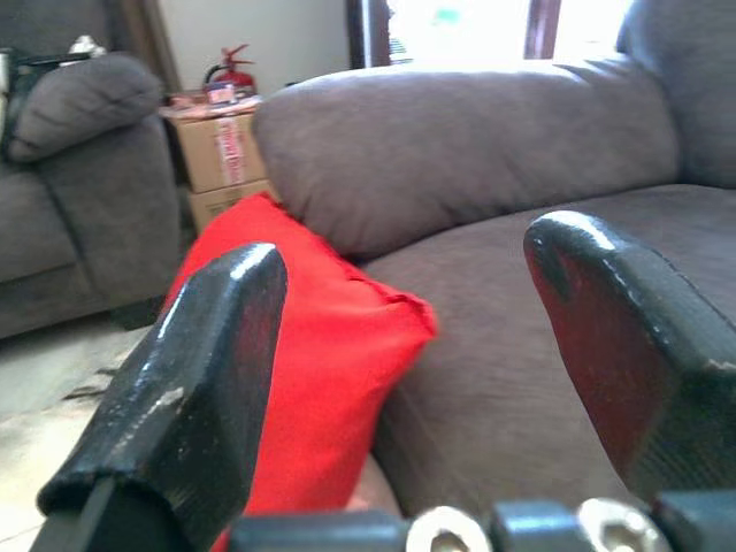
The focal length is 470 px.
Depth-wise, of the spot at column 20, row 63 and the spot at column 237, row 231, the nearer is the spot at column 237, row 231.
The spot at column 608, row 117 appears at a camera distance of 59.3cm.
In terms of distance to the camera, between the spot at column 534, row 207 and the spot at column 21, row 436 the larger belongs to the spot at column 21, row 436.
